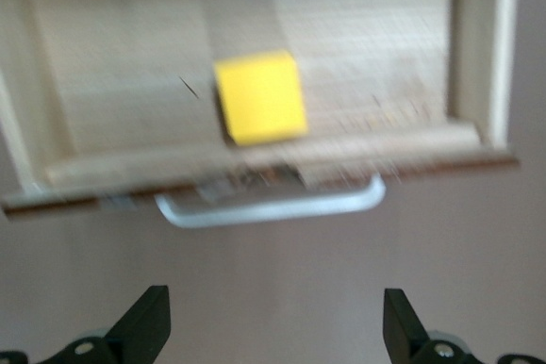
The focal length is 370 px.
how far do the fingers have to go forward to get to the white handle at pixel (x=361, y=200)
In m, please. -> 0.116 metres
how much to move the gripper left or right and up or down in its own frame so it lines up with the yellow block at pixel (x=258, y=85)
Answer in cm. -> left: 1.8 centimetres, up: 10.2 centimetres
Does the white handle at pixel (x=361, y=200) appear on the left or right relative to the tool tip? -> right
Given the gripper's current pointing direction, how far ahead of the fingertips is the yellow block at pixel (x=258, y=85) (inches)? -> 3.5 inches
